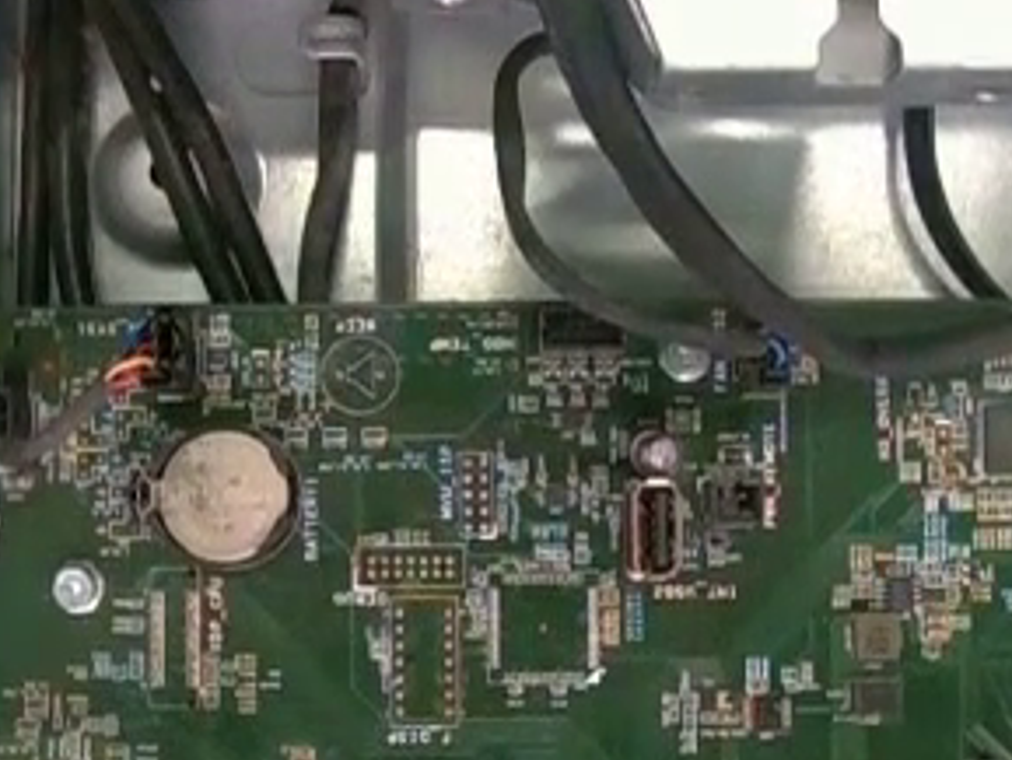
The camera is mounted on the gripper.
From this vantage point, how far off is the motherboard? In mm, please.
Looking through the camera, the motherboard is about 214 millimetres away.
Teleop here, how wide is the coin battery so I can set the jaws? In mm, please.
To fit around the coin battery, the fingers should spread 22 millimetres.
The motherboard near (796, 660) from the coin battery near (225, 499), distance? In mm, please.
The distance separating the motherboard and the coin battery is roughly 90 millimetres.
